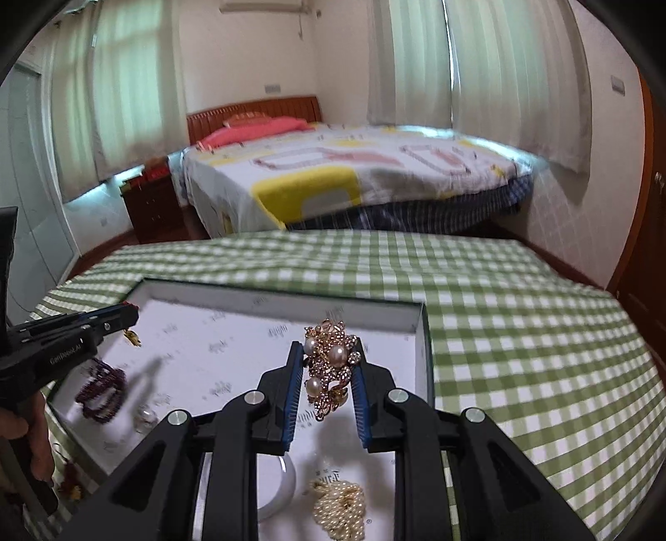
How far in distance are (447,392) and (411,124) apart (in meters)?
1.807

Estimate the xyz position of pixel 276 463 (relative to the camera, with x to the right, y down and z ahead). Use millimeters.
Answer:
(-32, 118, 138)

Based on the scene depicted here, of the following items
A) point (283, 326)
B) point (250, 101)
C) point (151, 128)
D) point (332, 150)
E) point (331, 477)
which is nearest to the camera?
point (331, 477)

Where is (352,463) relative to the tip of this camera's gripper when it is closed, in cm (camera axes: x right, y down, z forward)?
(1.7, 7.9, 0.7)

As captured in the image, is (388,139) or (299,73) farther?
(299,73)

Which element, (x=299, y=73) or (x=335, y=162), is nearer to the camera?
(x=335, y=162)

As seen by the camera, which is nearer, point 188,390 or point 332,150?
point 188,390

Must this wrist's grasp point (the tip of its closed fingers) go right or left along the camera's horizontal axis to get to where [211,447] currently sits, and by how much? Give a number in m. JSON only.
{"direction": "left", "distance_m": 0.036}

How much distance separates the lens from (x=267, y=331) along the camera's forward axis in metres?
0.236

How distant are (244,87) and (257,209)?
239.9 centimetres

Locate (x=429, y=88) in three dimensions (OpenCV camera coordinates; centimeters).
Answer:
(66.9, -126.4, 115.6)

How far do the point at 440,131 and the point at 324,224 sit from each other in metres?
1.430

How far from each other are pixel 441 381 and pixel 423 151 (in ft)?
2.854

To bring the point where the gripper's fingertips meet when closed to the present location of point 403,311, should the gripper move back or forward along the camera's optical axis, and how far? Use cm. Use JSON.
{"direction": "forward", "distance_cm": 8.2}

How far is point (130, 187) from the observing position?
1.465 meters

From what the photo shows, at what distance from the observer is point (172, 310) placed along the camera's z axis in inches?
10.57

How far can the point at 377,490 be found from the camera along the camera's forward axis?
11.9 cm

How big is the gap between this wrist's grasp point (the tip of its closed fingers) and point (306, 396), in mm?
70

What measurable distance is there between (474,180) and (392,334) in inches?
32.18

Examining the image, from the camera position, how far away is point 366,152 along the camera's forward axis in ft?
2.248

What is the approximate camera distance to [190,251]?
390 millimetres

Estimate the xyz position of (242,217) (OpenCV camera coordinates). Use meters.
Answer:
(-0.156, -0.130, 0.458)

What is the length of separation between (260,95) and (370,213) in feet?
7.845

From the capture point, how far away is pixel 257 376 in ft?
0.643

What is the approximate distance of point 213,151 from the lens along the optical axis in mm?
1471

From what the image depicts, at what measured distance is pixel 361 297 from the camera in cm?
21.9

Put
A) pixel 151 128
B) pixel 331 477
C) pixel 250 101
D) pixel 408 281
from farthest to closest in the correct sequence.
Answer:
1. pixel 250 101
2. pixel 151 128
3. pixel 408 281
4. pixel 331 477
